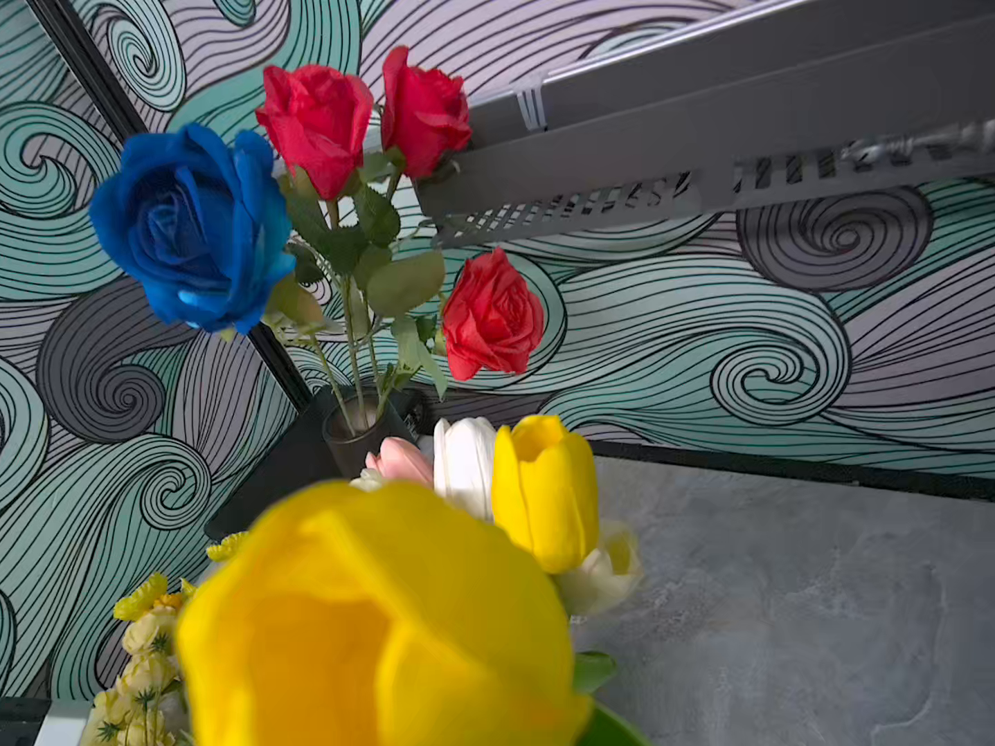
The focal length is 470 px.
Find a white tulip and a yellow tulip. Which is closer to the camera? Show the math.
White tulip: pixel (464, 442), depth ≈ 20.1 cm
Yellow tulip: pixel (542, 494), depth ≈ 13.1 cm
Compare the depths: 13.1 < 20.1
Answer: yellow tulip
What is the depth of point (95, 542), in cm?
59.8
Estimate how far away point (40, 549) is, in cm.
55.2
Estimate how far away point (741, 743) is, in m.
0.358
